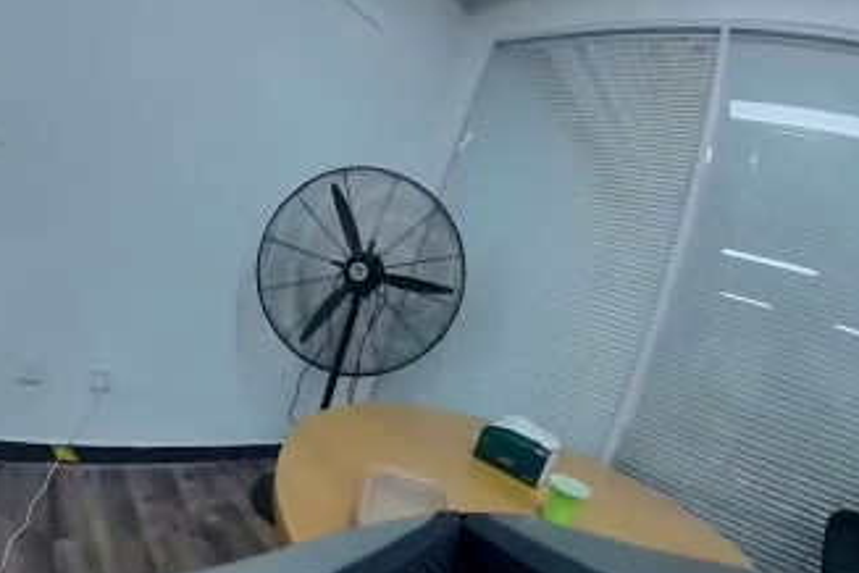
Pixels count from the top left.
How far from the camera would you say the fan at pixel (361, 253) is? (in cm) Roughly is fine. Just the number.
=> 139
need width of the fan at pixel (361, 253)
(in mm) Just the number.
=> 755
